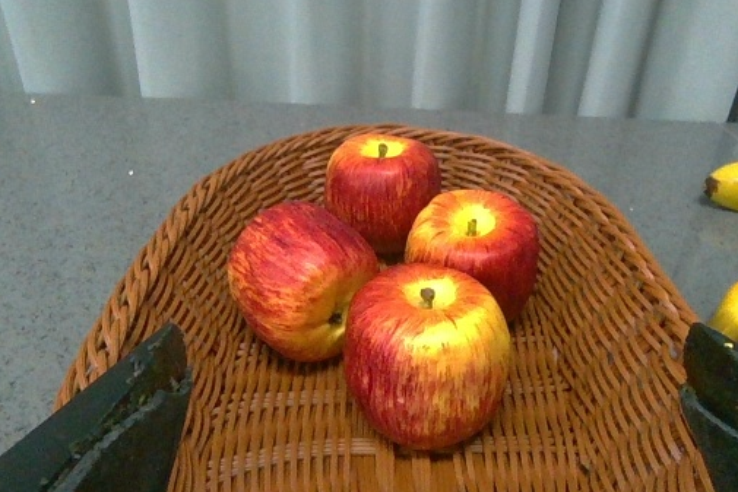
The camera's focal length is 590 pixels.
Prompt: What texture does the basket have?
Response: The basket has a woven wicker texture.

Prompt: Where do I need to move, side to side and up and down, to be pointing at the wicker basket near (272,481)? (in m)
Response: Left 0.049 metres and down 0.144 metres

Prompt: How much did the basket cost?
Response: I can't tell the basket's price from the photo.

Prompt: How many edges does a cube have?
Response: Twelve edges

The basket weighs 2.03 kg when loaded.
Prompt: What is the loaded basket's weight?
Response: The loaded basket weighs 2.03 kg.

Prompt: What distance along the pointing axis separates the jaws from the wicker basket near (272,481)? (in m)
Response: 0.072 metres

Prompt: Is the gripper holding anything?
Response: No, the gripper's fingers are apart with nothing held between them.

